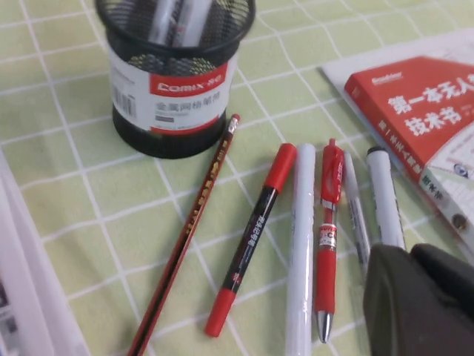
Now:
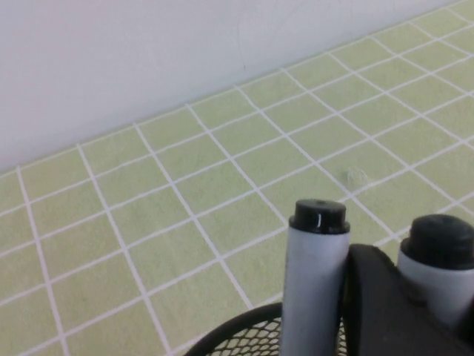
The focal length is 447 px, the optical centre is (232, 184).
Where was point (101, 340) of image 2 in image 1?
[55, 30]
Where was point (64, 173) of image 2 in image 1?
out of view
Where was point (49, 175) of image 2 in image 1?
out of view
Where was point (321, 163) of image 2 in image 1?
out of view
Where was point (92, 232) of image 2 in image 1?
out of view
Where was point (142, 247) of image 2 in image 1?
out of view
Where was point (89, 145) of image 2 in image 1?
out of view
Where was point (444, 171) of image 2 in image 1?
out of view
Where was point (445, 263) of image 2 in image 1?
on the gripper
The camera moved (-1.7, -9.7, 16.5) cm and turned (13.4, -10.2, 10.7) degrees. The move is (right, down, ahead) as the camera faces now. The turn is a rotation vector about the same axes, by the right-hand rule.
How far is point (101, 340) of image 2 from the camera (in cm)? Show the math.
In image 1: (55, 30)
Lens distortion: small
Corrected for the turn = (55, 30) rotated by (-13.4, 10.2, -10.7) degrees = (134, 169)
Parallax in y = 169 - 340 = -171 px
Pixels from centre = 169 - 184 = -15 px
Depth = (focal length * move down - pixels from centre * move ahead) / parallax = (447 * (-9.7) - (-15) * 16.5) / (-171) = (-4335.9 - (-247.5)) / (-171) = -4088.4 / (-171) = 23.9 cm
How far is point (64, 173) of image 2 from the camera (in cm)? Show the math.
In image 1: out of view, so can't triangulate
Depth: about 35.2 cm
